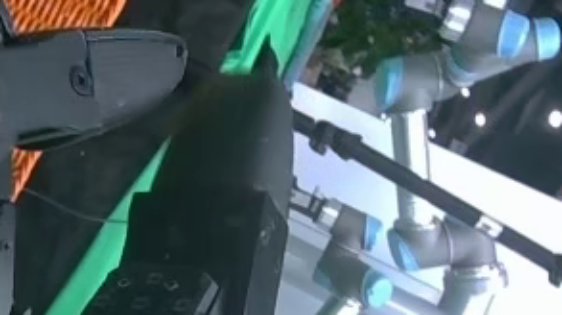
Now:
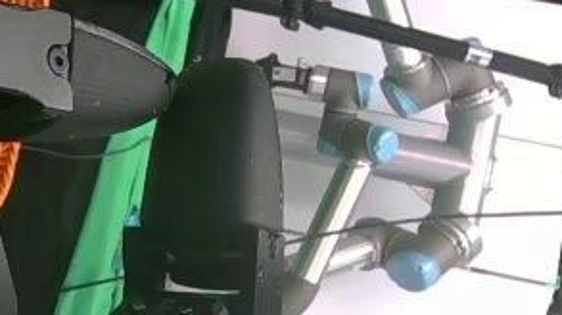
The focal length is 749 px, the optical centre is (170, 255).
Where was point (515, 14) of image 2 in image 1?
[530, 201]
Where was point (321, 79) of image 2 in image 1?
[332, 213]
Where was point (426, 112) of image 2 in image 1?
[425, 272]
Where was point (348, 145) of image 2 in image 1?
[343, 281]
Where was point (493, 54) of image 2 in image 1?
[503, 228]
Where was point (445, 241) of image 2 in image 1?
out of view
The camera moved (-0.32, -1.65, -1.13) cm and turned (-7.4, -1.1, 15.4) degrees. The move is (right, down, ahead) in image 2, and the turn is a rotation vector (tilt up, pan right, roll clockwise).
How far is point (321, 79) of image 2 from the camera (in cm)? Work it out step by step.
In image 1: (332, 213)
Lens distortion: small
Without the rotation = (332, 213) rotated by (7.4, 1.1, -15.4) degrees = (320, 71)
Parallax in y = 71 - 79 = -8 px, too small to triangulate
Estimated depth: about 155.2 cm
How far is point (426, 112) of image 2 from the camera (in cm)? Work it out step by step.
In image 1: (425, 272)
Lens distortion: small
Without the rotation = (425, 272) rotated by (7.4, 1.1, -15.4) degrees = (426, 104)
Parallax in y = 104 - 112 = -8 px, too small to triangulate
Estimated depth: about 178.7 cm
